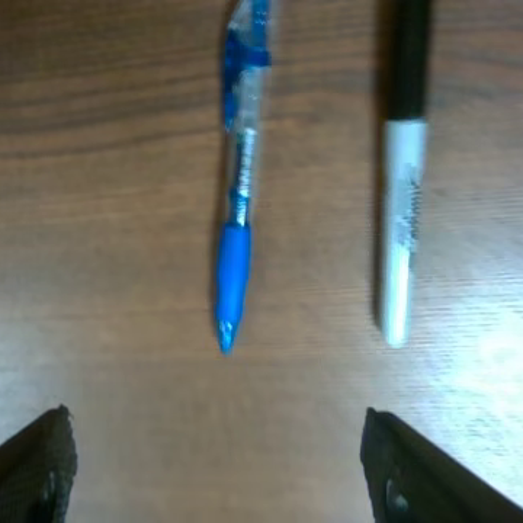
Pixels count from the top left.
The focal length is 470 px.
approach-axis distance from the fingertips to the pen at (391, 311) ... 89 mm
the pen at (391, 311) left-right relation to gripper ... right
